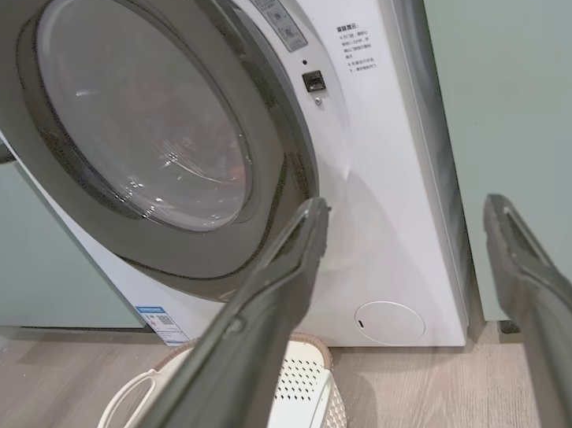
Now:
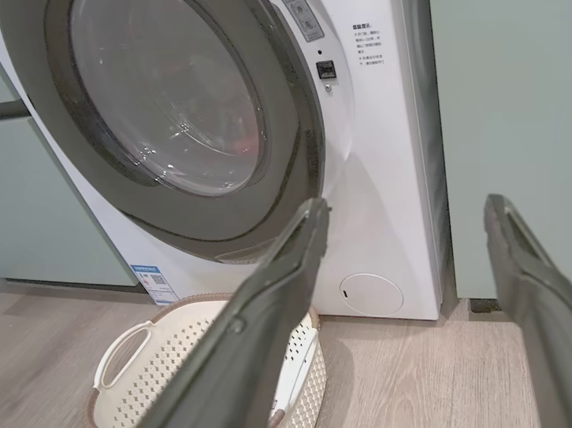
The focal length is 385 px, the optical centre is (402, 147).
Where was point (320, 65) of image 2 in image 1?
[306, 77]
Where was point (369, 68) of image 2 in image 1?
[361, 74]
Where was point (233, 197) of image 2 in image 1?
[224, 231]
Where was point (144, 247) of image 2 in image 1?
[146, 288]
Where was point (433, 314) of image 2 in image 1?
[460, 339]
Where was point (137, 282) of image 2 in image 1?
[144, 324]
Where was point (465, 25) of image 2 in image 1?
[464, 14]
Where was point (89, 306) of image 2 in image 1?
[101, 350]
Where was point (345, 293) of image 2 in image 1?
[361, 323]
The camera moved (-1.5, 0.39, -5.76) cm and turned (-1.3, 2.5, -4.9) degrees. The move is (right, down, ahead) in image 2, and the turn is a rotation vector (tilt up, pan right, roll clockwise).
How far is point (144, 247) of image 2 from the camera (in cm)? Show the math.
Same point in image 1: (146, 288)
Lens distortion: small
Corrected for the turn = (146, 288) rotated by (1.3, -2.5, 4.9) degrees = (112, 259)
Parallax in x = 112 − 144 = -32 px
Pixels from centre = 112 − 402 = -290 px
Depth = (focal length × move right − pixels from centre × move ahead) / parallax = (385 × (-1.5) − (-290) × (-5.76)) / (-32) = (-577.5 − 1670.4) / (-32) = -2247.9 / (-32) = 70.2 cm
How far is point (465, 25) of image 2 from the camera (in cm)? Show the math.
Same point in image 1: (464, 14)
Lens distortion: small
Corrected for the turn = (464, 14) rotated by (1.3, -2.5, 4.9) degrees = (459, 10)
Parallax in y = 10 − 25 = -15 px
Pixels from centre = 10 − 147 = -137 px
Depth = (focal length × move down − pixels from centre × move ahead) / parallax = (385 × 0.39 − (-137) × (-5.76)) / (-15) = (150.15 − 789.12) / (-15) = -638.97 / (-15) = 42.6 cm
